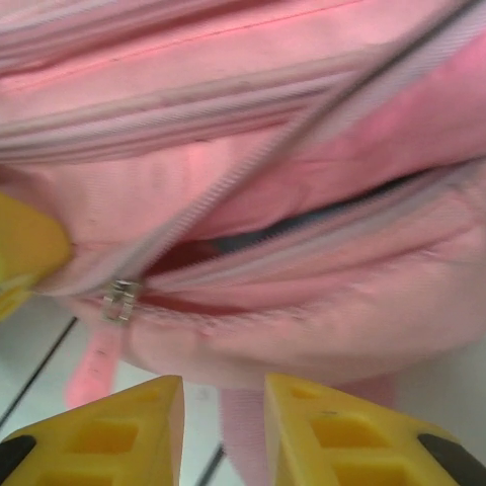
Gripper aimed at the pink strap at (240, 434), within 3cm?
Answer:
nope
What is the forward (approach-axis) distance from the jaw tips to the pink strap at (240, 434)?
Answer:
3.6cm
